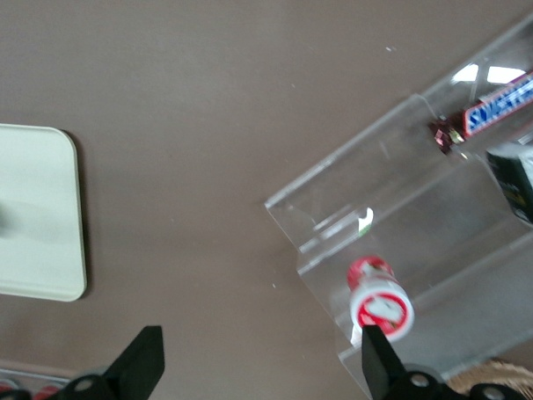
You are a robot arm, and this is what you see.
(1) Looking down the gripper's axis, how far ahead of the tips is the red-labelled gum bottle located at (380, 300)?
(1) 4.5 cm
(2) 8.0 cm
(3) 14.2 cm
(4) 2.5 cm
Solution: 3
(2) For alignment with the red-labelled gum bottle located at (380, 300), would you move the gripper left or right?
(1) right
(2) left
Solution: 1
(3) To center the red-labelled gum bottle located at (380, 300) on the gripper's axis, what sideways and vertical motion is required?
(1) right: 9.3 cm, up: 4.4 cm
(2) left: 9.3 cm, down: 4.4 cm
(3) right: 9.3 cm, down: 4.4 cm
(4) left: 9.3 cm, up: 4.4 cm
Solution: 3
